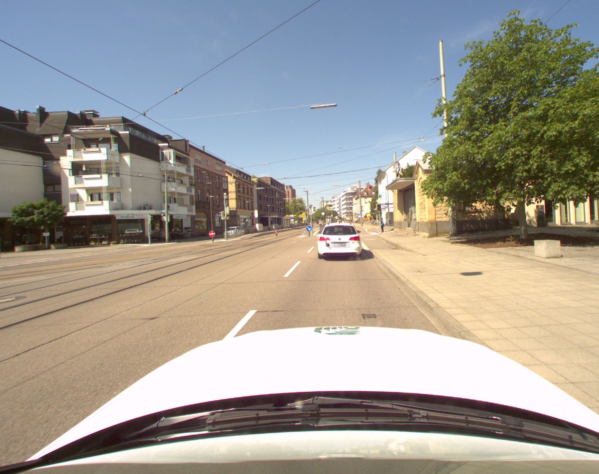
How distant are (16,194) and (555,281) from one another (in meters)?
43.8

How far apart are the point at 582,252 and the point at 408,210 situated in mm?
17471

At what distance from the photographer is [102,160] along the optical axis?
31842 millimetres

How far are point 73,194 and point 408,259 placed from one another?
36.7 meters

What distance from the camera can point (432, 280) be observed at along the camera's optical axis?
6.21m

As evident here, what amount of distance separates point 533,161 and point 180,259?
56.2 feet

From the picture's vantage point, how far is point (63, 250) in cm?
2934

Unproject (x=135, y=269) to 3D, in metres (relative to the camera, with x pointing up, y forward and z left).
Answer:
(-1.22, 12.10, 6.34)

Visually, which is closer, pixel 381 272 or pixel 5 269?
pixel 381 272

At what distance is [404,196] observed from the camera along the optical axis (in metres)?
26.8

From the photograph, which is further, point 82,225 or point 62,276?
point 82,225

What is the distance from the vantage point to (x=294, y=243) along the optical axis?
2079 centimetres

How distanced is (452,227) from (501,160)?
920 centimetres

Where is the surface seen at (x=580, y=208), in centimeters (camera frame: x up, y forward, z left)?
(196, 1741, -1987)

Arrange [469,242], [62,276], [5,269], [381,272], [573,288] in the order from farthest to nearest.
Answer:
[5,269]
[469,242]
[62,276]
[381,272]
[573,288]

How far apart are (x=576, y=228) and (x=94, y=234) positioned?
4286 cm

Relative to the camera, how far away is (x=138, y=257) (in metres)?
17.6

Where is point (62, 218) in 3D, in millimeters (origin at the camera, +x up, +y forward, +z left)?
(1963, 31101, 23283)

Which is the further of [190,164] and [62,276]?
[190,164]

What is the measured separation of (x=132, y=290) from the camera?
7976 mm

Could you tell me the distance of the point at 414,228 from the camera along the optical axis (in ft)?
70.8

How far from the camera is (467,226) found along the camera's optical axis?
17767 mm

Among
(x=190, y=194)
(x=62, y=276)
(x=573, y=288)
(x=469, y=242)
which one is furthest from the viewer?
(x=190, y=194)
